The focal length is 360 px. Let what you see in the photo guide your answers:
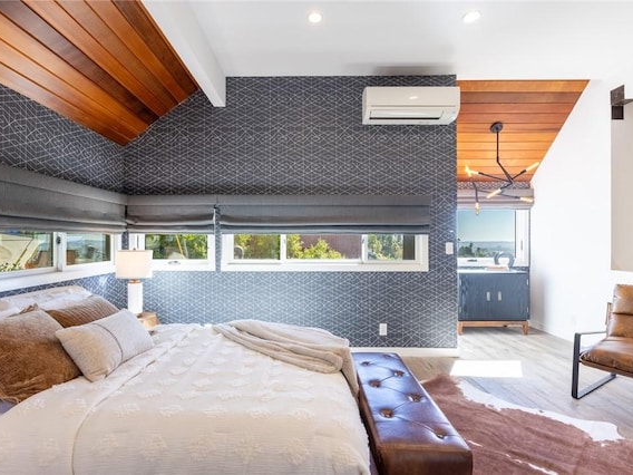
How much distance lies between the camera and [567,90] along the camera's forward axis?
157 inches

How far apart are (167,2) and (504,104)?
11.4ft

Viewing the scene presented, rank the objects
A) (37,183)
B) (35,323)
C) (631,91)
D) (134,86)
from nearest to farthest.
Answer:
(631,91) < (35,323) < (37,183) < (134,86)

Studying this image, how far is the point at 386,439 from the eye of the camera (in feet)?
5.07

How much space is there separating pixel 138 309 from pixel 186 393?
2.06 m

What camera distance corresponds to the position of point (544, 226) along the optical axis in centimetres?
479

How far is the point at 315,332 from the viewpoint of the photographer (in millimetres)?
2476

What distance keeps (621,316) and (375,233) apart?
213 centimetres

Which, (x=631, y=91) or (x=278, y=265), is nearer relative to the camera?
(x=631, y=91)

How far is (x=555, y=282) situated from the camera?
4570 millimetres

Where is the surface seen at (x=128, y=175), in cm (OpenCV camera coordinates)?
(-198, -65, 371)

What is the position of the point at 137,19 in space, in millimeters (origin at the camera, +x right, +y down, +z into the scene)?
(-1227, -1492, 2421)

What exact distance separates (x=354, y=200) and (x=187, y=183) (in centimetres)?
174

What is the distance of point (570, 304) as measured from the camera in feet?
14.2

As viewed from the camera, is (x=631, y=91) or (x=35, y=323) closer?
(x=631, y=91)

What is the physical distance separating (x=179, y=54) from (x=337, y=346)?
2.34m

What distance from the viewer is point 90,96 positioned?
2.81 m

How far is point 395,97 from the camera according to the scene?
133 inches

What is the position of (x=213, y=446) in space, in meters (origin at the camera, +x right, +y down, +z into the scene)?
(-0.40, 0.80, 1.36)

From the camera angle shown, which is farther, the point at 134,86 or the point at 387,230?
the point at 387,230

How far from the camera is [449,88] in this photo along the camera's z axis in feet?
11.1

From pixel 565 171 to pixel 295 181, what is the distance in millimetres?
3235

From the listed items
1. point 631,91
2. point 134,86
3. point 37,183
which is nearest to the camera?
point 631,91
